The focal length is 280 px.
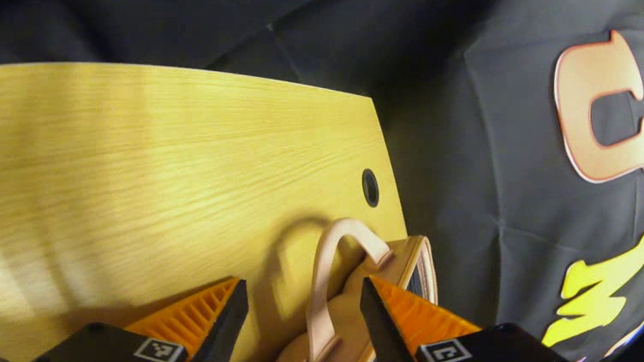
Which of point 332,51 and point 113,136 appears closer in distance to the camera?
point 113,136

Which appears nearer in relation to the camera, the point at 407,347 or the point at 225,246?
the point at 407,347

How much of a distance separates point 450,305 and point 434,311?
1.666ft

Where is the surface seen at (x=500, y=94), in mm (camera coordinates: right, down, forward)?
(293, -154, 357)

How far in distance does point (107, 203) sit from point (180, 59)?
544mm

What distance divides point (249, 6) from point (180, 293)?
52.0cm

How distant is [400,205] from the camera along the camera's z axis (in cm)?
48.7

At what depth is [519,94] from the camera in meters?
0.34

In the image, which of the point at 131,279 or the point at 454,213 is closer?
the point at 131,279

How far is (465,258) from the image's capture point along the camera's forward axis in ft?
1.49

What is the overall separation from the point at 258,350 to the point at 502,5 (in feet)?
1.92

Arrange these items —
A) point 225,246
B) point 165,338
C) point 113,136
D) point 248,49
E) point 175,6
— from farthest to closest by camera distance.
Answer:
point 248,49
point 175,6
point 225,246
point 113,136
point 165,338

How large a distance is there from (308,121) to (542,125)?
0.39 meters

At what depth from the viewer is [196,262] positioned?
0.12m

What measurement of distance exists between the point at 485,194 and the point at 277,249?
1.285 feet

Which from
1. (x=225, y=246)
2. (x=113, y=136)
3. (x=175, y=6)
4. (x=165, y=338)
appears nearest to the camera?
(x=165, y=338)

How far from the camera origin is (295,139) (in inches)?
8.75

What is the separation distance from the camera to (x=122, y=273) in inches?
3.42

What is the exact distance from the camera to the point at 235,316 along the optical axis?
0.11 metres

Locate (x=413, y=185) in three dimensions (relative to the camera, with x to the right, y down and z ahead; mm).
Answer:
(165, 10, 477)

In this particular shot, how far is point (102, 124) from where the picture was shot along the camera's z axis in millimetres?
89

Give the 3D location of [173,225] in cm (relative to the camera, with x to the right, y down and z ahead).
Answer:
(-7.0, 2.5, 11.6)

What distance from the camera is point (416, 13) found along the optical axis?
0.37 m
